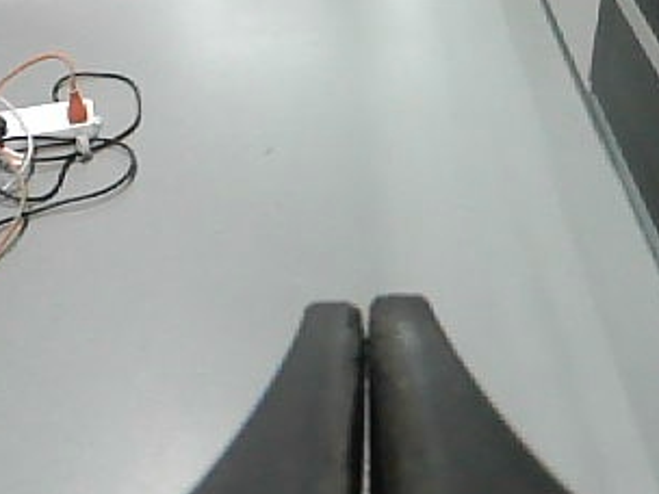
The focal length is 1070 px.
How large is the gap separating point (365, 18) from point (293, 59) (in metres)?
0.216

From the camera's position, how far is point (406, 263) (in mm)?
1536

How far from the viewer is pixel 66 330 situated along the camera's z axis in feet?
4.701

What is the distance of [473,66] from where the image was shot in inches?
77.57

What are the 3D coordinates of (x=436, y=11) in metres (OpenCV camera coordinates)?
(0.218, -0.476, 2.137)

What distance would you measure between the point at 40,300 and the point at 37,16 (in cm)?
84.8

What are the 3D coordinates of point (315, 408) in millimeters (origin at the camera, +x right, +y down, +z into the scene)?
(-1, 13, 94)

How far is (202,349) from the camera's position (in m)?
1.405

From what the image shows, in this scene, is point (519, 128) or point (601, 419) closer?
point (601, 419)

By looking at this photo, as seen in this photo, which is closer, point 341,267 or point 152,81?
point 341,267

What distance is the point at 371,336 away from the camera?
10.8cm

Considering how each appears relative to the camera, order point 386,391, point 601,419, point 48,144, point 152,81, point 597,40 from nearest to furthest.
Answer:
point 386,391 < point 601,419 < point 597,40 < point 48,144 < point 152,81

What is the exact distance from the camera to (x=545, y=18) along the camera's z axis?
6.915 ft

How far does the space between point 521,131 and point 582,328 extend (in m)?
0.470

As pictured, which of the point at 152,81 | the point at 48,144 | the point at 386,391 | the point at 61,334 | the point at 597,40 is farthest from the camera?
the point at 152,81

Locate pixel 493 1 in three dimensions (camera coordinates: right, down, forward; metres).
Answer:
(0.339, -0.507, 2.170)

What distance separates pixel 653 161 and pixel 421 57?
2.273 ft

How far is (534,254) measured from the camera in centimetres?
154.8

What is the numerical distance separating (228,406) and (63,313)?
282 mm

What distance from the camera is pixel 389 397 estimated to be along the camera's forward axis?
9.7 cm

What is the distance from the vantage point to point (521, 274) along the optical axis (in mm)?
1518

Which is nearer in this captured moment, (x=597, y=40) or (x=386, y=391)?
(x=386, y=391)

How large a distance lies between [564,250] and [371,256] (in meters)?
0.280
